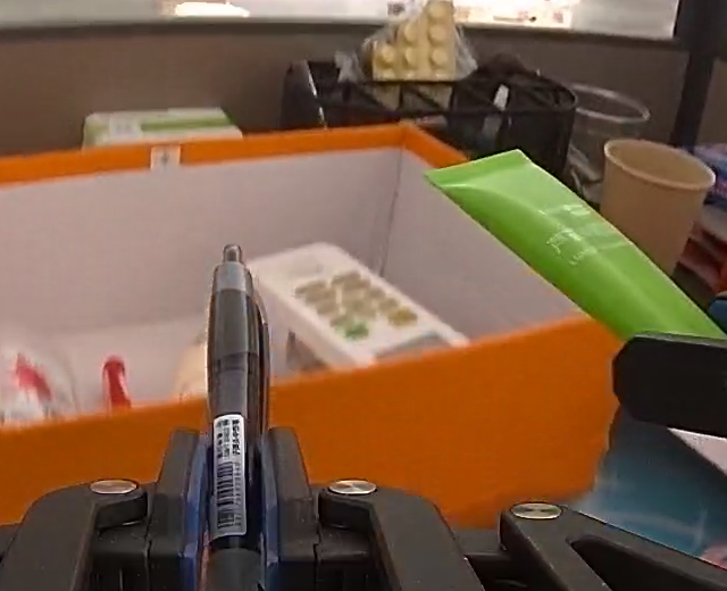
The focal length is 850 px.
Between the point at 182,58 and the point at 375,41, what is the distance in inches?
5.49

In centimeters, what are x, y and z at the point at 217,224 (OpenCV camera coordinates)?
(-7.7, -3.7, 44.2)

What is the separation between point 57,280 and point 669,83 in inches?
23.22

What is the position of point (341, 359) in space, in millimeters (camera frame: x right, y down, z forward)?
(-9, 27, 358)

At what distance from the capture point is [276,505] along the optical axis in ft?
0.361

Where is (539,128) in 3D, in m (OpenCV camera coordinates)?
(0.123, -0.113, 0.570)

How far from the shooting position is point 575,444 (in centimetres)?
35.1

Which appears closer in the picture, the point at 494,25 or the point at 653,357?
the point at 653,357

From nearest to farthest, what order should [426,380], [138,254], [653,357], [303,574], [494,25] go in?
[303,574] → [653,357] → [426,380] → [138,254] → [494,25]

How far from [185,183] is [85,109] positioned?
0.518 feet

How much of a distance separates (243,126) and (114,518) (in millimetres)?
509

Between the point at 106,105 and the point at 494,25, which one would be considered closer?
the point at 106,105

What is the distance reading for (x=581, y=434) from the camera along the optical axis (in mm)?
350

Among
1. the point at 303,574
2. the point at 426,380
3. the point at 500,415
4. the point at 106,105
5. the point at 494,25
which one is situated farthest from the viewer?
the point at 494,25

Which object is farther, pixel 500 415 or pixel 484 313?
pixel 484 313

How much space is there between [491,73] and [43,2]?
1.084 ft

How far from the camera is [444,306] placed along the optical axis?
472mm

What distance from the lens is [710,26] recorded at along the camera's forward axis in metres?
0.723

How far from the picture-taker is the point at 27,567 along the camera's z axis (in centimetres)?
7.8

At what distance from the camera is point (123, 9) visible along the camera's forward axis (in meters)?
0.518

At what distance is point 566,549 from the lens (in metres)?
0.088

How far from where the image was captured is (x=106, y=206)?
15.93 inches

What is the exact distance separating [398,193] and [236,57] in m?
0.162
